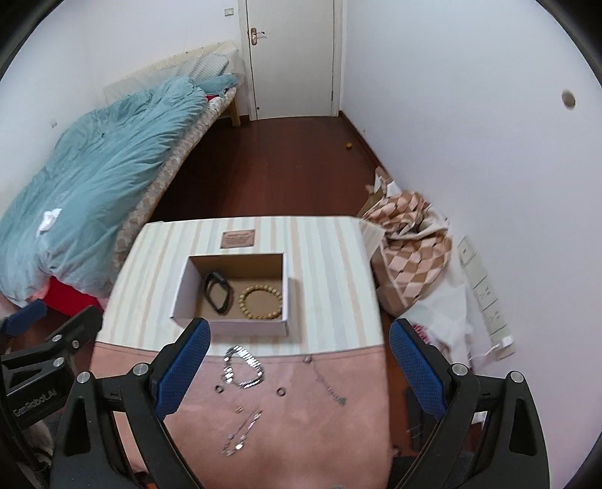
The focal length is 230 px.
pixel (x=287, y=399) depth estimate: 29.9 cm
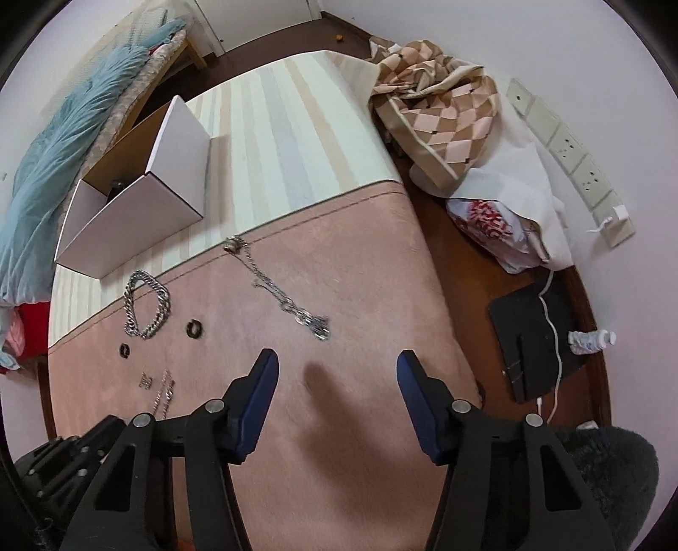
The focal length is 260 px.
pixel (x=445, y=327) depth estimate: 14.1 cm
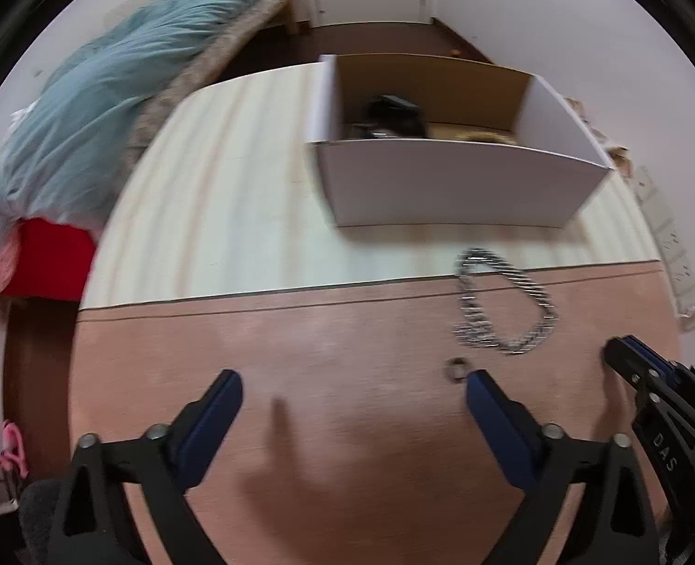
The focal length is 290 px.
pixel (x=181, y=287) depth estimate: 17.3 cm
